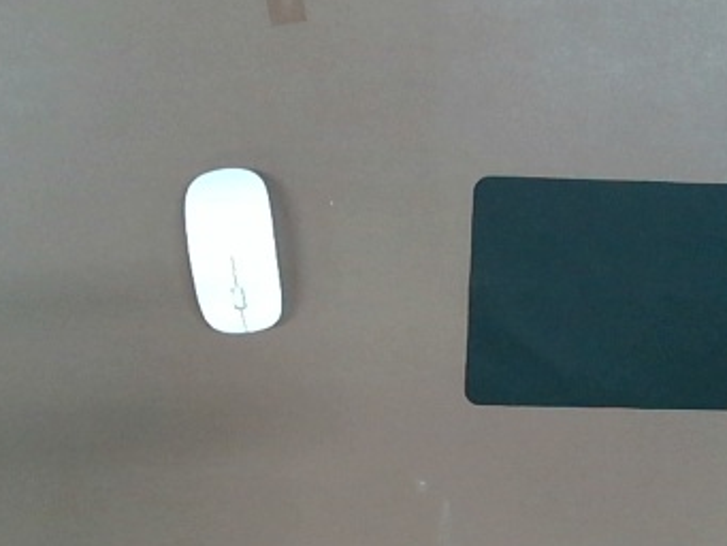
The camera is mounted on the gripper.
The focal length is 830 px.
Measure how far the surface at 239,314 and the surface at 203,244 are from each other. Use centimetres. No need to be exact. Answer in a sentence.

The actual distance between the surface at 239,314 and the surface at 203,244 is close to 5 cm.

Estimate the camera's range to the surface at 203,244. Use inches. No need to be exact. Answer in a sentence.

The estimated depth of the surface at 203,244 from the camera is 22 in.

